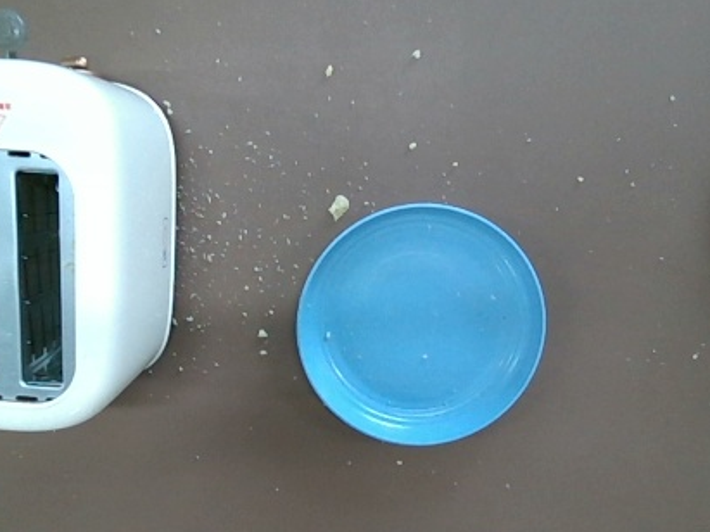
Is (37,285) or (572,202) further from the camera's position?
(572,202)

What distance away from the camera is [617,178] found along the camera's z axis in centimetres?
55.0

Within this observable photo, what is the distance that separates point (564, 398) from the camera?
1.885 feet

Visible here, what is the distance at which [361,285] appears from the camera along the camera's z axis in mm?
546

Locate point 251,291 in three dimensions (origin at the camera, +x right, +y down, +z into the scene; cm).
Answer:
(-8.6, 2.1, 55.0)

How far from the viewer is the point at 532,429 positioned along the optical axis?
0.578 m

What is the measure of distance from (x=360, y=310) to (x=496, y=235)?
0.403 feet

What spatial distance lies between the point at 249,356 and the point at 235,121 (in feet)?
0.630

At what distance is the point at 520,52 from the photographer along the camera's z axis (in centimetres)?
53.3

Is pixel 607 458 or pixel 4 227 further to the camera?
pixel 607 458

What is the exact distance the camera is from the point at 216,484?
1.879ft

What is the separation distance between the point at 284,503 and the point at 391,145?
0.320 m

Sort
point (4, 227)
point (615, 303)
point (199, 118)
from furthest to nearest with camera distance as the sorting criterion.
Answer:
point (615, 303)
point (199, 118)
point (4, 227)

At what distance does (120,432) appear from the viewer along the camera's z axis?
562mm

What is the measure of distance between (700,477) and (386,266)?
0.336 meters

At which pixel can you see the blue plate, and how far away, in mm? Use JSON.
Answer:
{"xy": [422, 323], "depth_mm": 555}

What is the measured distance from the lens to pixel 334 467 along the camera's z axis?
57.5 cm

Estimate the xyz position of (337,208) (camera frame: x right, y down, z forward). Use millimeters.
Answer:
(-15, -46, 543)

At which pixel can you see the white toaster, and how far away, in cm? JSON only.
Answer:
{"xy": [38, 240], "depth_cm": 40.2}
